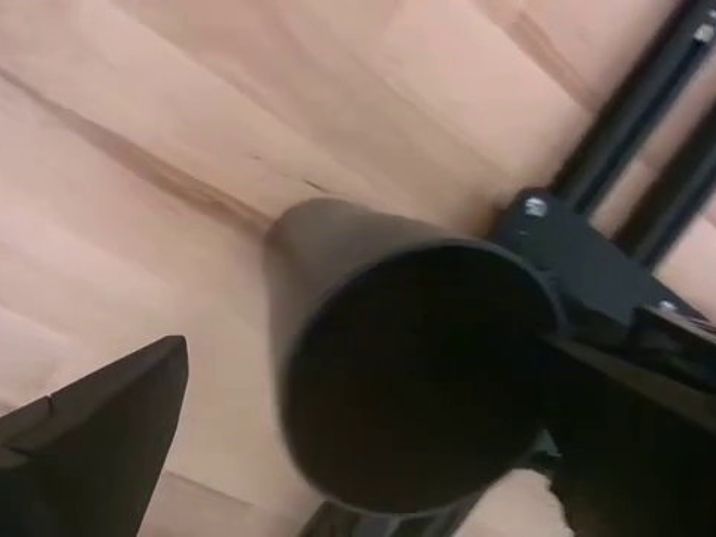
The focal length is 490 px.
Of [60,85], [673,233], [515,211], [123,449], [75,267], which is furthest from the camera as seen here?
[673,233]

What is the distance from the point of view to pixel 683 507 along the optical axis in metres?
0.072

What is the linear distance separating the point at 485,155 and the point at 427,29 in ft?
0.220

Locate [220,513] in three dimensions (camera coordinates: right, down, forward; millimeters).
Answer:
(-79, 140, 268)

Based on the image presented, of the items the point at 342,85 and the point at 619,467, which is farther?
the point at 342,85

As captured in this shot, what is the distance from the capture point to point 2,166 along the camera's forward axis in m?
0.192

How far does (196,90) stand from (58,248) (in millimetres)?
94

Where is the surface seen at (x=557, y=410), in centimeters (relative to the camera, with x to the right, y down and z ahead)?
(4.0, 2.9, 10.0)

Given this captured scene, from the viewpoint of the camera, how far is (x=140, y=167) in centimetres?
20.7

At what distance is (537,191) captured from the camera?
0.776 ft

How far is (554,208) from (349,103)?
4.33 inches

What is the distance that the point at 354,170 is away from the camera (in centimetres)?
23.5

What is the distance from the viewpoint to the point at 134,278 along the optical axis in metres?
0.220

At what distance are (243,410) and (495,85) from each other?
0.688 feet

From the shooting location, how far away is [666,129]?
26.5 cm

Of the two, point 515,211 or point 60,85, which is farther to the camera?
point 515,211

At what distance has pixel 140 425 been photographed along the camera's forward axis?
8.1 cm
